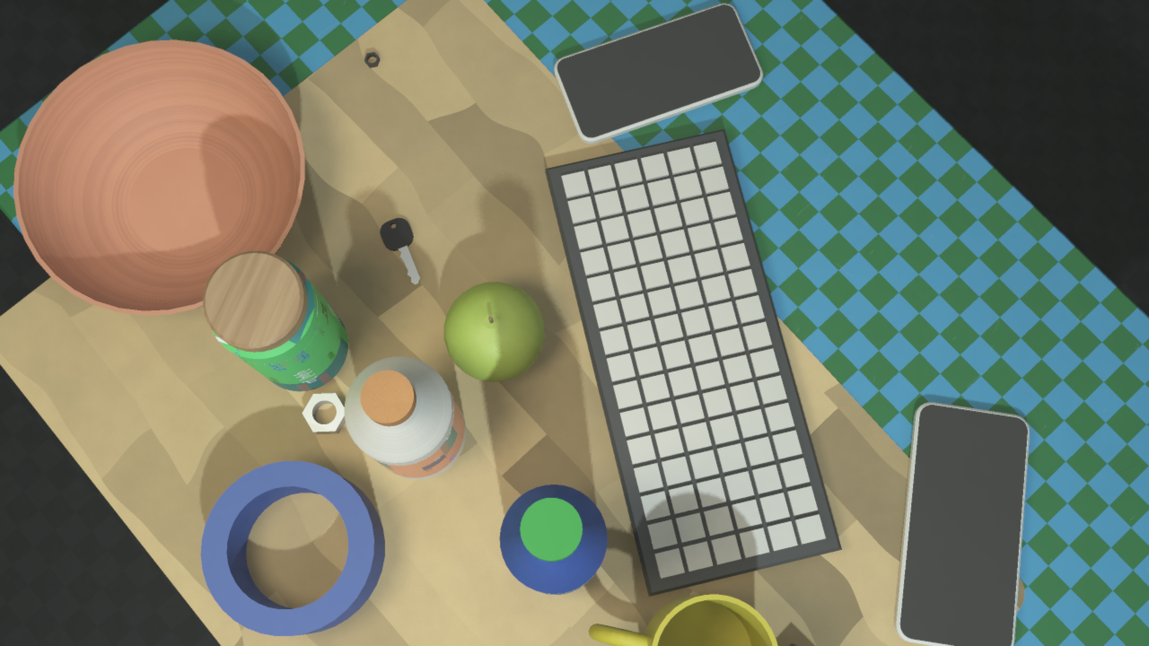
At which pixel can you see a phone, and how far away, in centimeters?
(962, 528), 81.9 centimeters

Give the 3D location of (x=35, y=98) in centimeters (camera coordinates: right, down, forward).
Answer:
(-76.1, -31.8, 175.0)

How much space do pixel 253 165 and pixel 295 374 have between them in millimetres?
176

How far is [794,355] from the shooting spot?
0.852 m

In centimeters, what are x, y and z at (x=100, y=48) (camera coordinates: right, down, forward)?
(-67.7, -39.2, 176.8)

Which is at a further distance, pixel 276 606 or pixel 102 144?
pixel 102 144

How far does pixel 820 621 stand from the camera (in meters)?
0.813

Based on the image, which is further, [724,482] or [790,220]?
[790,220]

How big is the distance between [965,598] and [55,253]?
0.641 m

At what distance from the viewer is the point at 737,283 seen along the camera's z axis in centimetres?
84.6

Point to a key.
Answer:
(400, 243)

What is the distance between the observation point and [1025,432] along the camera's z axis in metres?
0.833

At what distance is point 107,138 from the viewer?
866 millimetres

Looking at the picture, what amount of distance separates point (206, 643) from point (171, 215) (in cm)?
88.9

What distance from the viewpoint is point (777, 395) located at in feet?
2.720

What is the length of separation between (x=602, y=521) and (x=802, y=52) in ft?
1.327

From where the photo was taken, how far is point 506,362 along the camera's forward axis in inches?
31.46

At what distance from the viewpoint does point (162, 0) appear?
178.4 cm

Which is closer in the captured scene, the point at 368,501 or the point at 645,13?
the point at 368,501
